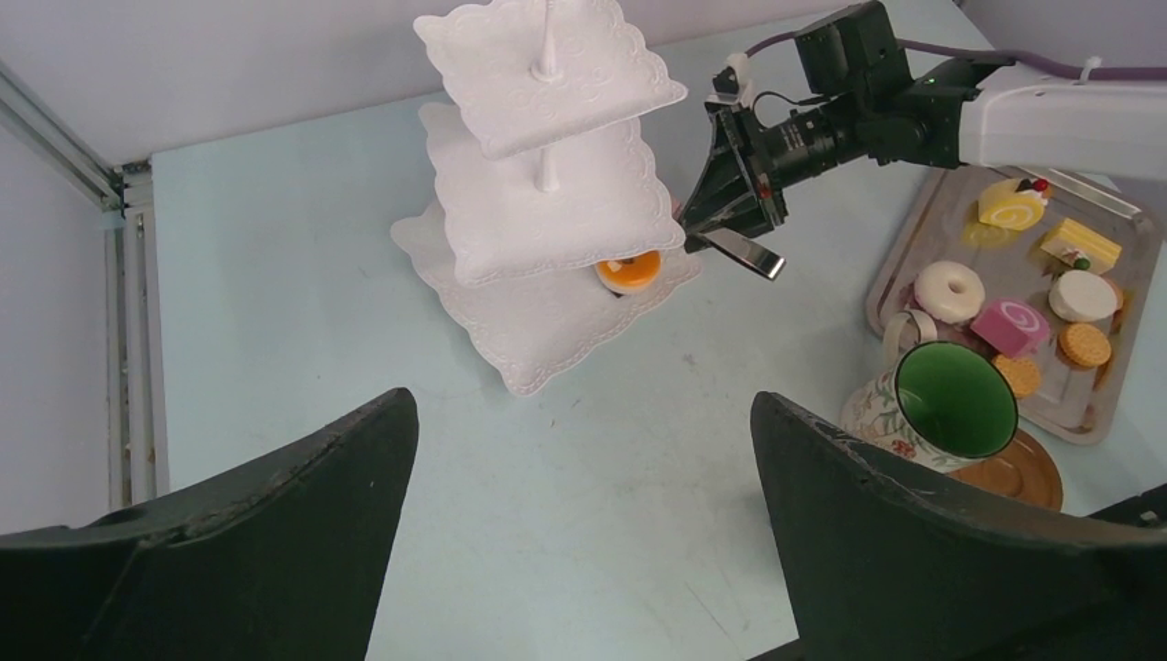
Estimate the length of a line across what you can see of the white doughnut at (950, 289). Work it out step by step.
True size ≈ 6.9 cm
Opposite edges: (917, 276), (980, 307)
Size in pixels = √((980 − 917)² + (307 − 276)²) = 70 px
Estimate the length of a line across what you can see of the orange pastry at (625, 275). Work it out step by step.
True size ≈ 6.1 cm
Opposite edges: (602, 280), (660, 269)
Size in pixels = √((660 − 602)² + (280 − 269)²) = 59 px
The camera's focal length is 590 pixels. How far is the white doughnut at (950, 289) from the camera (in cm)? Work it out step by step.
Distance = focal length × true size ÷ size in pixels = 590 × 6.9 ÷ 70 = 58.2 cm
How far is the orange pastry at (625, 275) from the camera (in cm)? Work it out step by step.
Distance = focal length × true size ÷ size in pixels = 590 × 6.1 ÷ 59 = 61.0 cm
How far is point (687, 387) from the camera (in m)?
0.591
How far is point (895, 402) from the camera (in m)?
0.480
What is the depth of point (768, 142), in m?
0.518
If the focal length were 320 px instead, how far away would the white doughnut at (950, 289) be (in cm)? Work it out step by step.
Distance = focal length × true size ÷ size in pixels = 320 × 6.9 ÷ 70 = 31.5 cm
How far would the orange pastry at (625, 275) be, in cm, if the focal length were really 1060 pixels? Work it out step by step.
Distance = focal length × true size ÷ size in pixels = 1060 × 6.1 ÷ 59 = 109.6 cm
